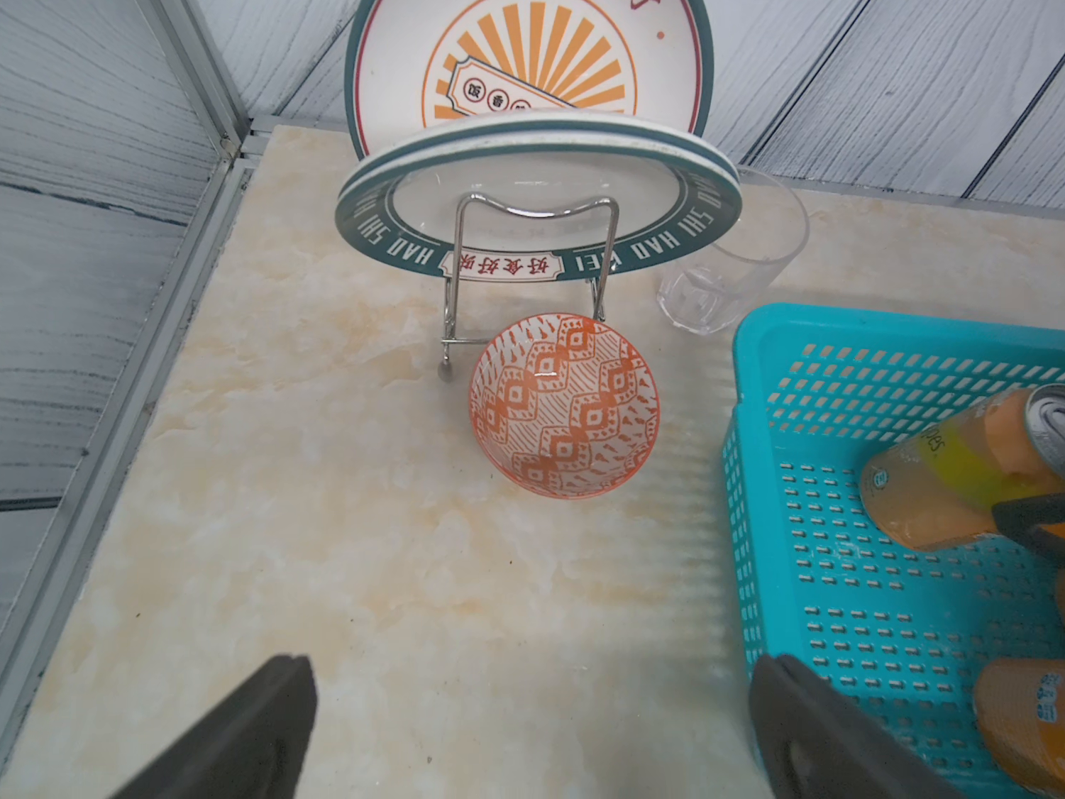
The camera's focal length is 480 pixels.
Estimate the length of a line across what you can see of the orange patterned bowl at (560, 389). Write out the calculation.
Actual span ≈ 11.5 cm
Opposite edges: (499, 335), (630, 476)
Span in the image = √((630 - 499)² + (476 - 335)²) = 192 px
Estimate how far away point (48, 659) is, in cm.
28.4
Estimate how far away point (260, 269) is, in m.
0.37
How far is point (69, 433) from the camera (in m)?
0.34
